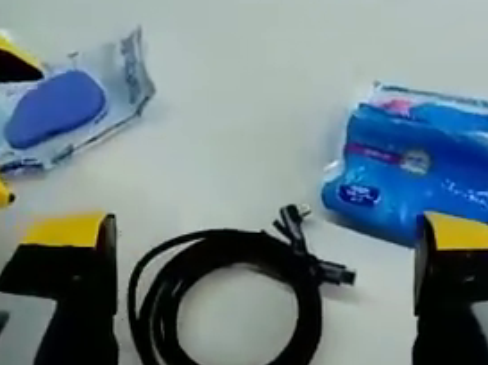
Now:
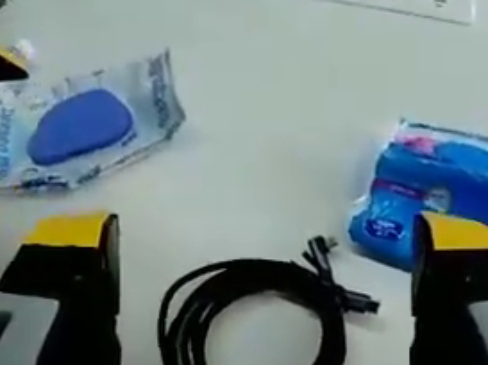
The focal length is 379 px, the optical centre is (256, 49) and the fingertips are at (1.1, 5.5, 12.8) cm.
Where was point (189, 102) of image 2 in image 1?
[159, 77]
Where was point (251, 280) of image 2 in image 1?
[221, 252]
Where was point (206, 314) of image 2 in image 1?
[177, 289]
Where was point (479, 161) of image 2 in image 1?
[458, 122]
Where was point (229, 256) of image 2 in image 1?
[198, 227]
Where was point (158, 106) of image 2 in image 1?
[129, 83]
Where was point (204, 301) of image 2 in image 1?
[175, 277]
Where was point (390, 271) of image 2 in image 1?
[366, 239]
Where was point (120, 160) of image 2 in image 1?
[93, 138]
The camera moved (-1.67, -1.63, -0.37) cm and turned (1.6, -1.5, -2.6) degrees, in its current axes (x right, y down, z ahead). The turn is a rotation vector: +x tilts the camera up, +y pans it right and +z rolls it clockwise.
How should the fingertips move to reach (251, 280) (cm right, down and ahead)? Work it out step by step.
Same point in image 1: (221, 252)
Lens distortion: too large to triangulate
Depth: about 19.2 cm
Right of the camera: about -0.3 cm
Down from the camera: about 13.5 cm
From the fingertips = (right, down, depth) - fingertips = (-0.3, 13.5, 19.2) - (1.1, 5.5, 12.8) = (-1.4, 8.0, 6.4) cm
Between the fingers? no
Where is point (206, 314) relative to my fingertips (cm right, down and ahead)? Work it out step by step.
Same point in image 1: (177, 289)
Lens distortion: too large to triangulate
Depth: about 17.8 cm
Right of the camera: about -2.9 cm
Down from the camera: about 15.2 cm
From the fingertips = (right, down, depth) - fingertips = (-2.9, 15.2, 17.8) - (1.1, 5.5, 12.8) = (-4.0, 9.7, 5.0) cm
Between the fingers? no
